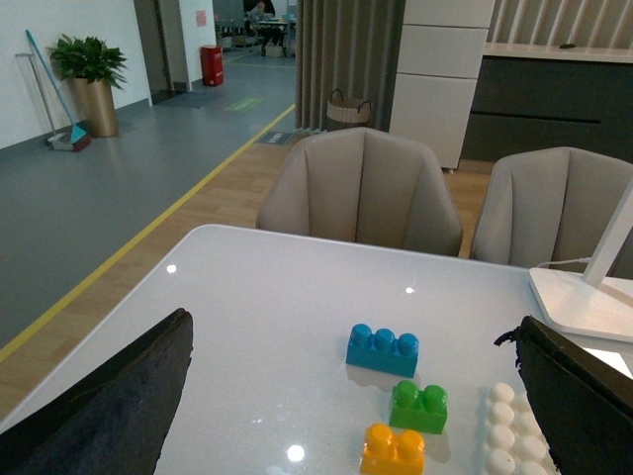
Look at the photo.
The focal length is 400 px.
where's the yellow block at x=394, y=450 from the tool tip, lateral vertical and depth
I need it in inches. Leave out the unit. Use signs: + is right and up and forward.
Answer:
(2.8, -12.1, 6.3)
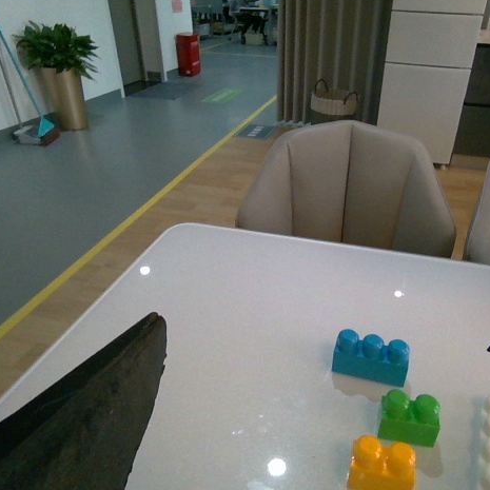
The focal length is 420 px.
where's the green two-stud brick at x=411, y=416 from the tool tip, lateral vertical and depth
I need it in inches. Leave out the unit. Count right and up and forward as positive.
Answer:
(4.5, -12.4, 8.5)
